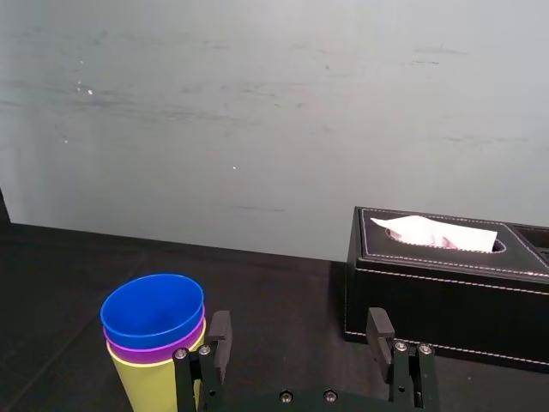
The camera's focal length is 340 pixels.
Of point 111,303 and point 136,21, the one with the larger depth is point 136,21.
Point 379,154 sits 65.7 cm from the camera.
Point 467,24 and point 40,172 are 95.9 cm apart.
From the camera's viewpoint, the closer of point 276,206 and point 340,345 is point 340,345.
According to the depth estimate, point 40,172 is 82.2 cm from the camera.
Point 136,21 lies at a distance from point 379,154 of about 53.4 cm.
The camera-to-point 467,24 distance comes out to 55.0 cm.
